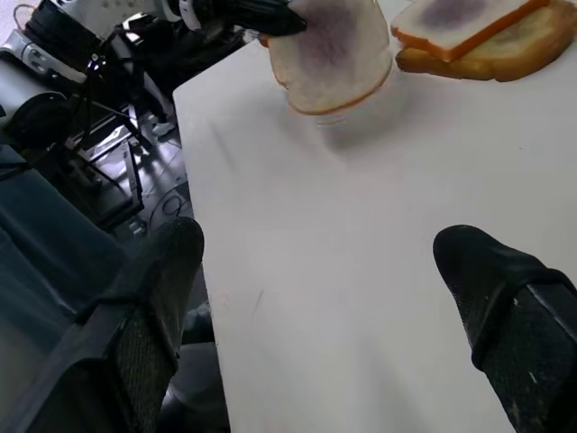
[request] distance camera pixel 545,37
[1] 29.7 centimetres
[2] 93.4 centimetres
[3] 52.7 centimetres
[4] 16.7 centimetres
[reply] [1]
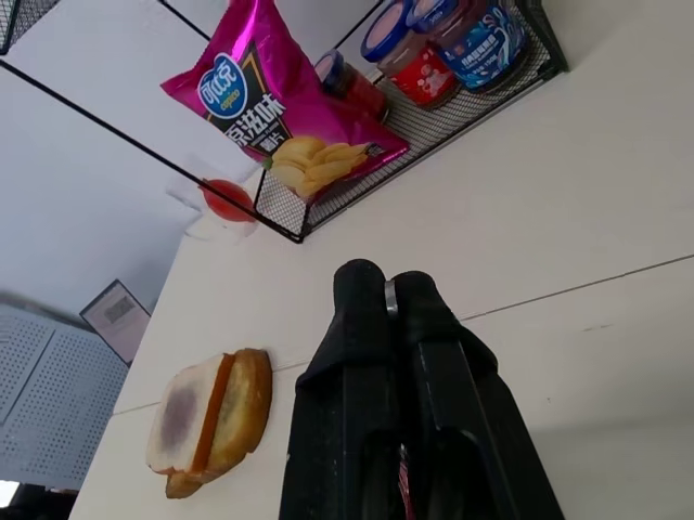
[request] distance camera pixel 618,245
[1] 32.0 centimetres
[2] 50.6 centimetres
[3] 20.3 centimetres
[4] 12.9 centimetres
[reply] [3]
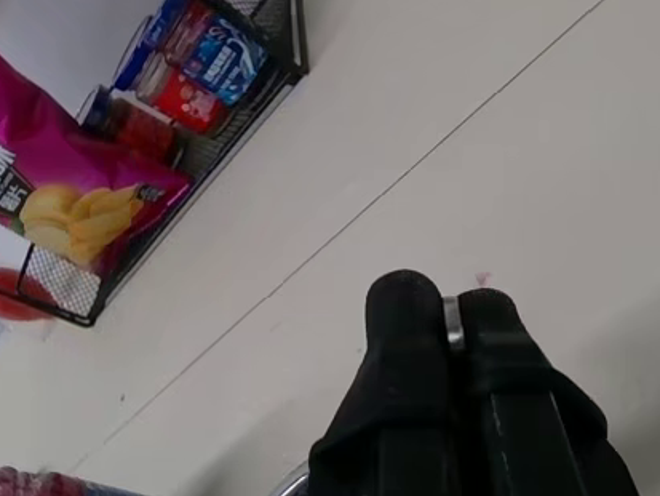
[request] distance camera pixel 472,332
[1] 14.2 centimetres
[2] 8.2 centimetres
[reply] [2]
